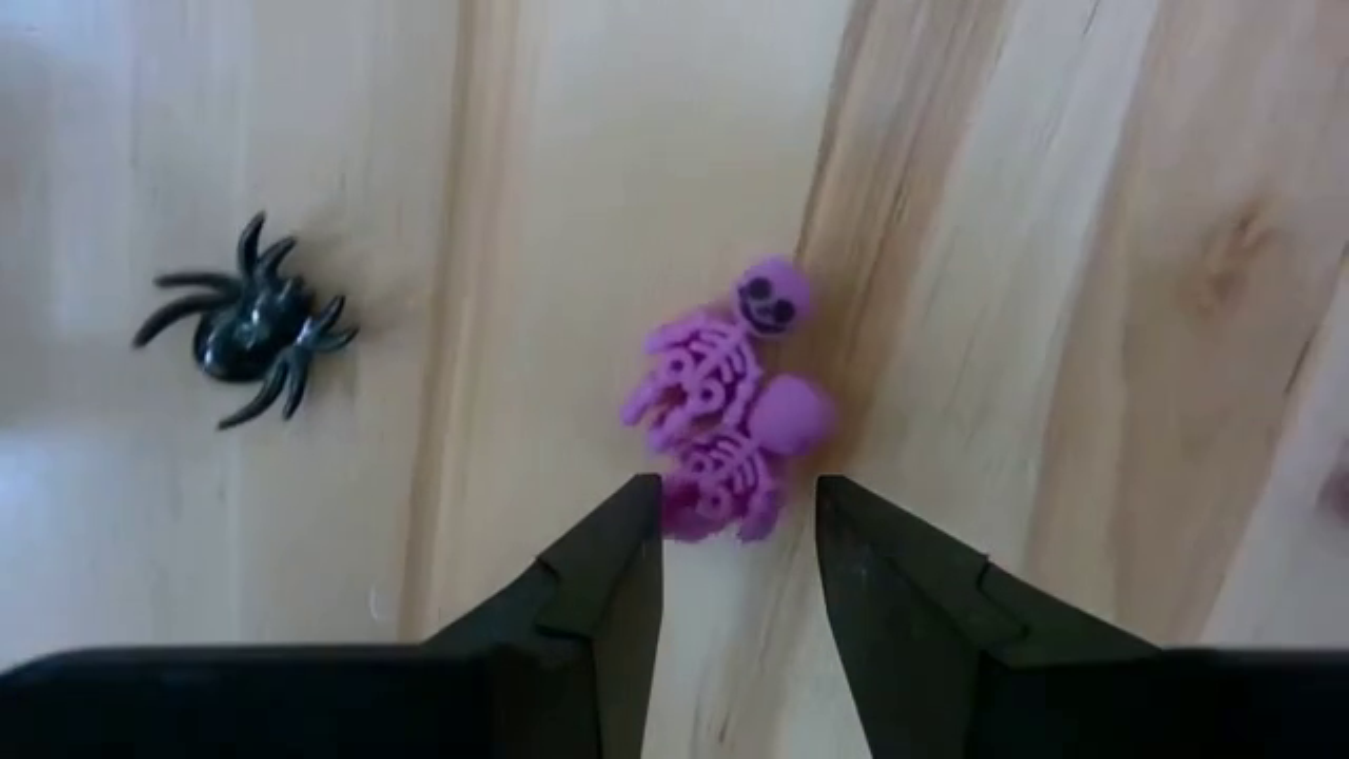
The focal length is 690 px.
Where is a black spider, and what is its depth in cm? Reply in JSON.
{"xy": [249, 327], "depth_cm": 10.6}
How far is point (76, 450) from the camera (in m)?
0.116
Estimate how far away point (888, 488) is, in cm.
11.6
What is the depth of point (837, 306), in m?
0.108
